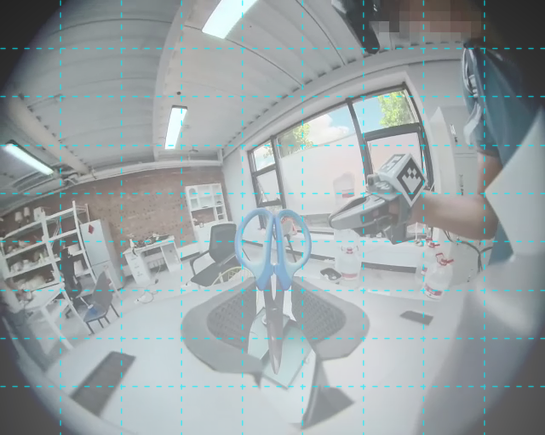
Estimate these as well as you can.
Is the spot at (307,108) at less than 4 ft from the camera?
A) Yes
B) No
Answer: B)
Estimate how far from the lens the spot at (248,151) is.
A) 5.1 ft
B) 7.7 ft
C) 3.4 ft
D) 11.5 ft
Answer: D)
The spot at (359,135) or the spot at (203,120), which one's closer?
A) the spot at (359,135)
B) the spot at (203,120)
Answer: A)
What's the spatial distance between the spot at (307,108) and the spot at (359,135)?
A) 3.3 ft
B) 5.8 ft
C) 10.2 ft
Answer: A)
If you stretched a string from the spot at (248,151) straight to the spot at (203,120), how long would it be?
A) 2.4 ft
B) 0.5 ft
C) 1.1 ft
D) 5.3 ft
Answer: D)
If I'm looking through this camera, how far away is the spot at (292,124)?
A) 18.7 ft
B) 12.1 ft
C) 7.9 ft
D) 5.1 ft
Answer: C)
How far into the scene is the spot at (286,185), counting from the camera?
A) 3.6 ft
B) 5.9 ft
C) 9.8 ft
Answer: C)
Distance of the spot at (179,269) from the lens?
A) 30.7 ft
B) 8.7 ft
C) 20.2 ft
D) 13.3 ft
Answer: B)
